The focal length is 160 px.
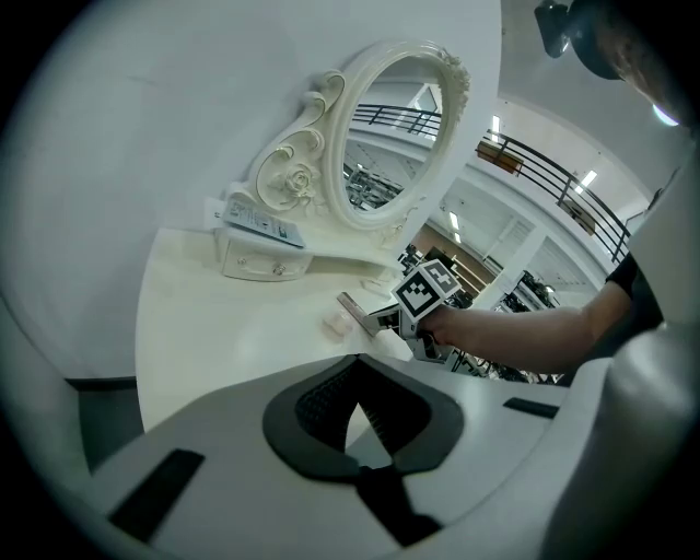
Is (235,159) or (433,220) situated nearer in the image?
(235,159)

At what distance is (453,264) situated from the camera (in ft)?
14.111

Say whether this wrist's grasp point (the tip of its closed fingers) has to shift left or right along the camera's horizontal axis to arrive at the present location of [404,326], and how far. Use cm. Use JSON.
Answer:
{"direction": "right", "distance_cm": 8.0}

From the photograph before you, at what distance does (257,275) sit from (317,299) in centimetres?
13.7

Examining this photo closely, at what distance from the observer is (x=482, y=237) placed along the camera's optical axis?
3677 mm

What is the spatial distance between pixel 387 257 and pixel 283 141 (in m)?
0.589

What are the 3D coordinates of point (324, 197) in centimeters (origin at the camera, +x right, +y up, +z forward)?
(-6.9, 20.5, 40.1)

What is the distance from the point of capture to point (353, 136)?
387.9cm

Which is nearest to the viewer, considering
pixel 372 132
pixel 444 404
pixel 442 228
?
pixel 444 404

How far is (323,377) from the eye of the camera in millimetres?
72

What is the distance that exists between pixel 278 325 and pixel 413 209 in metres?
0.716

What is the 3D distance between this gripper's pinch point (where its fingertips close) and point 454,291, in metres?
0.190

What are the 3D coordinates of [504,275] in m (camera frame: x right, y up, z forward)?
(2.219, 0.020, 1.878)

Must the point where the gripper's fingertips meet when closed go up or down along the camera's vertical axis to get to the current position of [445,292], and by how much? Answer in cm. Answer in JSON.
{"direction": "up", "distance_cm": 3.0}

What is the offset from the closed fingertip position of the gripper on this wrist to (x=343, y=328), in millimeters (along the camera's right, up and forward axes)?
(-21, -44, 188)

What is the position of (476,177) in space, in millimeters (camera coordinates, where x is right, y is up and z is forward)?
(2065, 1631, 2095)

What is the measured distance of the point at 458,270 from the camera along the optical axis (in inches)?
172.10

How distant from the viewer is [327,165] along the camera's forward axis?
1.090 ft

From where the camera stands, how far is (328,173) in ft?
1.139

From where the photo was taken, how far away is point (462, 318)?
220mm

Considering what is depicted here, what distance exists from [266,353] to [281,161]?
1.125 ft

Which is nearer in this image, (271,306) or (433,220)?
(271,306)

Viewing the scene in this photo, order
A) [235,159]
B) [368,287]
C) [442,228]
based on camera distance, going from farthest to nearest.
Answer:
[442,228], [368,287], [235,159]

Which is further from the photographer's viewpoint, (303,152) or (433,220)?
(433,220)

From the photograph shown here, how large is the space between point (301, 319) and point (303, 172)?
0.979ft

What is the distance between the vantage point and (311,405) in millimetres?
60

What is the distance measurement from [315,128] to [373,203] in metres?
3.782
